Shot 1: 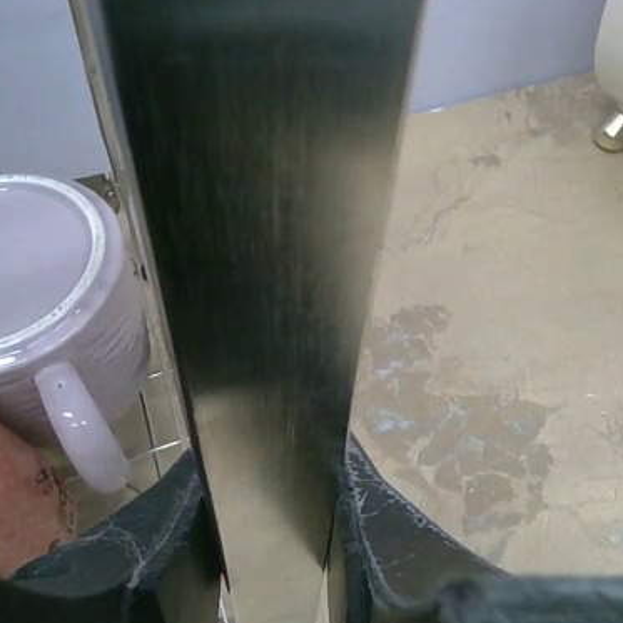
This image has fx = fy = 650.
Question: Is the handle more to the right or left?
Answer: Left

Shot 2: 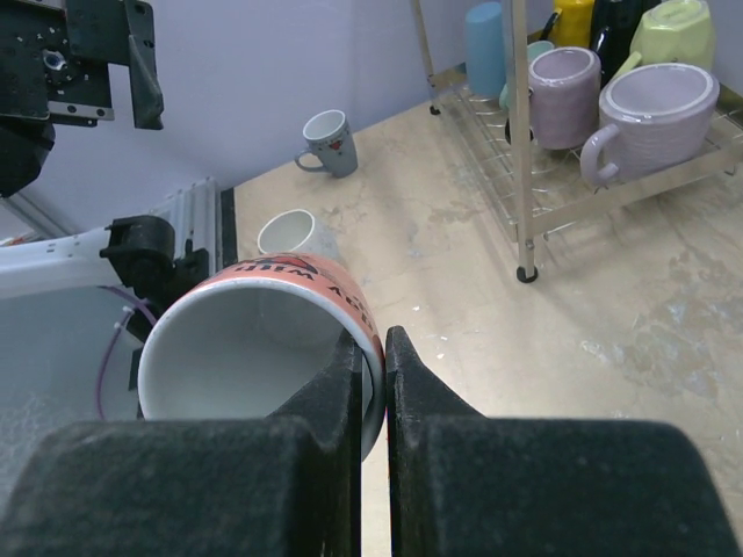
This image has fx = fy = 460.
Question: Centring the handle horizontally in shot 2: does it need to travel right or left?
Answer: Left

